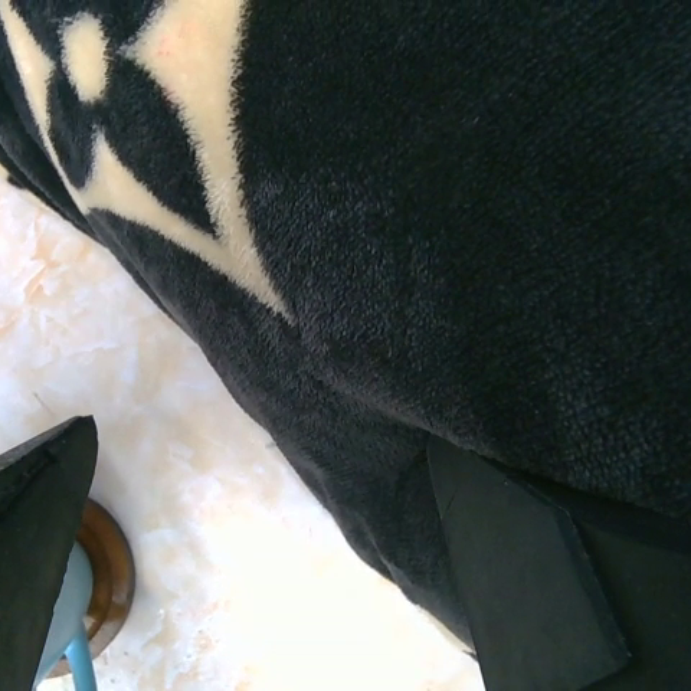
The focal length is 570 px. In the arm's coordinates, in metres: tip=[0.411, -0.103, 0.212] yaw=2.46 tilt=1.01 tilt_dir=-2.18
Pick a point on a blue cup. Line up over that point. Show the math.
Blue cup: at (71, 606)
Where the gripper would land: (299, 427)
Error right in the image ≈ -0.111 m
Error up in the image ≈ -0.092 m
Image right, in the arm's axes = (cos(yaw), sin(yaw)) = (cos(2.46), sin(2.46)) = (-0.777, 0.630)
Image up, in the arm's axes = (-sin(yaw), cos(yaw)) = (-0.630, -0.777)
Move = error right · image right + error up · image up = -0.111 · (-0.777, 0.630) + (-0.092) · (-0.630, -0.777) = (0.144, 0.002) m
Target = tip + move = (0.411, -0.103) + (0.144, 0.002) = (0.555, -0.101) m
Length of the move = √(0.144² + 0.002²) = 0.144 m
Lined up already (within 0.02 m)? 0.144 ≥ 0.02, so no
